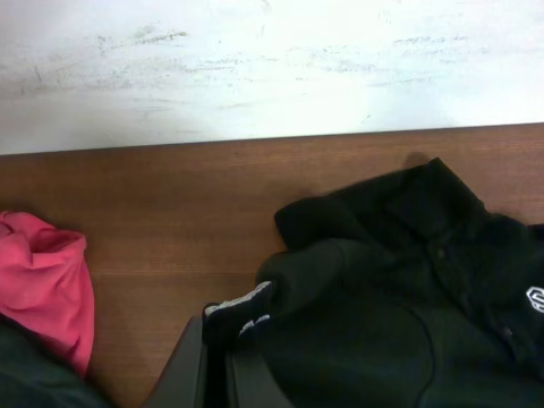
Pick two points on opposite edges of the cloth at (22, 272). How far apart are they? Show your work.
Real size ≈ 9.8 cm
Edge pixels: (1, 312), (49, 225)
Size in the image = √((49 − 1)² + (312 − 225)²) = 99 px
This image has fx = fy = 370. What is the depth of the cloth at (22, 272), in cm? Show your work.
Depth = focal length × real size ÷ size in the image = 370 × 9.8 ÷ 99 = 36.6 cm
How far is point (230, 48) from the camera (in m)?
0.273
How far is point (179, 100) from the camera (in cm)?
34.0
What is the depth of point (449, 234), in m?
0.335
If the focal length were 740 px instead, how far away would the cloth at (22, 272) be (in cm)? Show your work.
Depth = focal length × real size ÷ size in the image = 740 × 9.8 ÷ 99 = 73.3 cm
